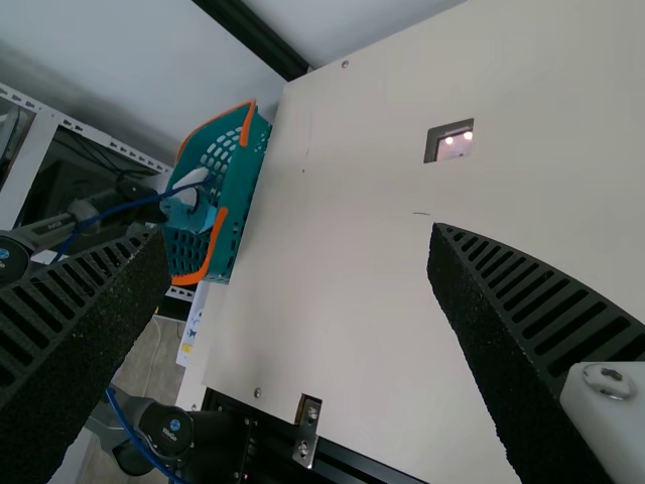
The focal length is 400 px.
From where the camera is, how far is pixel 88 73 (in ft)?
3.397

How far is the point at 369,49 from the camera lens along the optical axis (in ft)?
2.178

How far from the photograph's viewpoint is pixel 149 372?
2.397 meters

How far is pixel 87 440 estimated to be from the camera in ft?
8.686

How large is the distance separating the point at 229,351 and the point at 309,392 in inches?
7.76

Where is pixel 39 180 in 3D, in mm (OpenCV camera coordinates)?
(-834, -178, 1151)

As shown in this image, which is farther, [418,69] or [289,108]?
[289,108]

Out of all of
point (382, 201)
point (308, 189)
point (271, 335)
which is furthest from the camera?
point (308, 189)

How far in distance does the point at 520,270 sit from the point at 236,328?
61.9cm

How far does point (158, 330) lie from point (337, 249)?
2215 millimetres

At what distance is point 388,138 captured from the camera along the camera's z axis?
566 mm

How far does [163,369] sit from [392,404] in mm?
2185

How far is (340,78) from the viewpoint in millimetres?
690

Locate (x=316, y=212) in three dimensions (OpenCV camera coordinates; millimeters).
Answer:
(-10, -46, 619)

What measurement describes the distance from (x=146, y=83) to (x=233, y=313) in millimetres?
708

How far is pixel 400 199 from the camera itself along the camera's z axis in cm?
51.5

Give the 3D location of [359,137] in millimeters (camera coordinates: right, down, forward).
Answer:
(55, -160, 609)

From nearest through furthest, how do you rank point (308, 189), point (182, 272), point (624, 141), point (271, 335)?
point (624, 141), point (271, 335), point (308, 189), point (182, 272)

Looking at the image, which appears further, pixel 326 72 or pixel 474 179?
pixel 326 72

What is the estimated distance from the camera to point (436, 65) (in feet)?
1.797

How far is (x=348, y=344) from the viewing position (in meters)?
0.495

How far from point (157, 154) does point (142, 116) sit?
281 mm

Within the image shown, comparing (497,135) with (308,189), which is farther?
(308,189)
